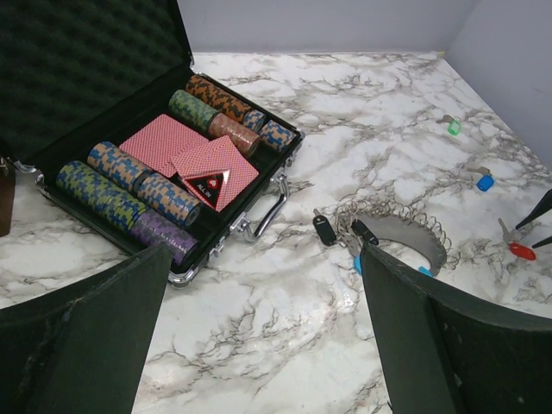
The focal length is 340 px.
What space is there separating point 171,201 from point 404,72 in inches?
25.73

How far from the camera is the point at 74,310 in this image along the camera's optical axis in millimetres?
81

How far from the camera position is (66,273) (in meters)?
0.361

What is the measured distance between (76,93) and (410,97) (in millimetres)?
631

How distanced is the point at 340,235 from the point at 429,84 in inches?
20.59

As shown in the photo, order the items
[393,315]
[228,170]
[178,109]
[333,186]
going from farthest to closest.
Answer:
[333,186], [178,109], [228,170], [393,315]

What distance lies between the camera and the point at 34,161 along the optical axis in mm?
377

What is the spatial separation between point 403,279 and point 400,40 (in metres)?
0.877

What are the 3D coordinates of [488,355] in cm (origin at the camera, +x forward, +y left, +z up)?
(6.0, -3.8, -2.6)

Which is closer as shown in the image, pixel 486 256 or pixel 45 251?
pixel 45 251

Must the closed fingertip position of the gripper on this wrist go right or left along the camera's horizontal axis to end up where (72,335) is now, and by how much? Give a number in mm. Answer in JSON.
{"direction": "left", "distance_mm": 43}

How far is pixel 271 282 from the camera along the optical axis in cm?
41.4

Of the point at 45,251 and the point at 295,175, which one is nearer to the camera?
the point at 45,251

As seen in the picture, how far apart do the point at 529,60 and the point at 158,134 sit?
81.1 centimetres

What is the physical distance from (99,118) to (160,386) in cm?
33.2

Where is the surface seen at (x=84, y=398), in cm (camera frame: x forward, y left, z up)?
(8.6, 5.0, -4.8)

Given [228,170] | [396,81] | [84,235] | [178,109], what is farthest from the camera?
[396,81]

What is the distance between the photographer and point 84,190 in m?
0.371

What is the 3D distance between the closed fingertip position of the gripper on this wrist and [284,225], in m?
0.315

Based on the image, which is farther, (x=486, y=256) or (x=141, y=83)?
(x=486, y=256)

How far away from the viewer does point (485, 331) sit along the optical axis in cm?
6.2

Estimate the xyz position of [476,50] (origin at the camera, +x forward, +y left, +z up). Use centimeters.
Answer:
(84.2, -50.0, 40.5)

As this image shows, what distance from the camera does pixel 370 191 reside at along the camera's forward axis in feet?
1.774

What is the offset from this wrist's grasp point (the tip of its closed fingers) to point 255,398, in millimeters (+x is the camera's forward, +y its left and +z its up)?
(192, 17, -171)

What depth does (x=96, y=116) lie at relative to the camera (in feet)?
1.424

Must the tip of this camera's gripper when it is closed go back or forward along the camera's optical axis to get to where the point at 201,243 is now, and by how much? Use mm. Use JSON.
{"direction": "forward", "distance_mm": 228}

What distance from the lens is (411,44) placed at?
842 millimetres
